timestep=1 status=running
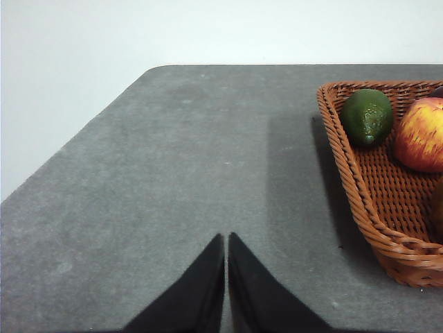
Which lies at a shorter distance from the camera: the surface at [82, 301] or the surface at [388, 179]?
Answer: Should be the surface at [82, 301].
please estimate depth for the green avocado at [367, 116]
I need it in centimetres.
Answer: Roughly 34.4 cm.
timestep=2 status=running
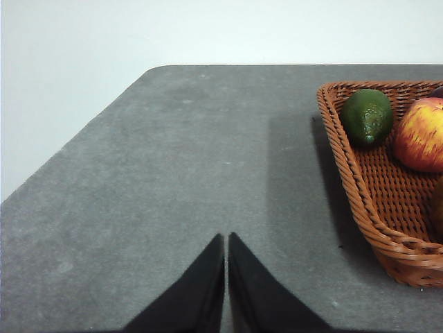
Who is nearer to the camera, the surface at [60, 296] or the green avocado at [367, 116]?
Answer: Looks like the surface at [60, 296].
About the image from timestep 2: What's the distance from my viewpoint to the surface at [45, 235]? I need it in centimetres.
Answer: Looks like 28.7 cm.
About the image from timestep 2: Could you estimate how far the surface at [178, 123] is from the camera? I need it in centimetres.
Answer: About 46.9 cm.
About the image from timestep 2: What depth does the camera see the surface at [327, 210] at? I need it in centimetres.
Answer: 30.1 cm from the camera.
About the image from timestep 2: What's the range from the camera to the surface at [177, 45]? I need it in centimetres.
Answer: About 68.9 cm.
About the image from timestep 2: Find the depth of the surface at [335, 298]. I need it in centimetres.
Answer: I'd estimate 22.6 cm.
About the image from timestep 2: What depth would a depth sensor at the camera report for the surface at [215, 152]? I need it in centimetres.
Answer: That's 39.7 cm.
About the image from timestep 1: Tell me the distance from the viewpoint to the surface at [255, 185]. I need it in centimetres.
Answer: Looks like 33.7 cm.
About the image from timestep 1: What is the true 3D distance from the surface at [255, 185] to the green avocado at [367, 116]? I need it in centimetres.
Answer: Straight line: 14.3 cm.
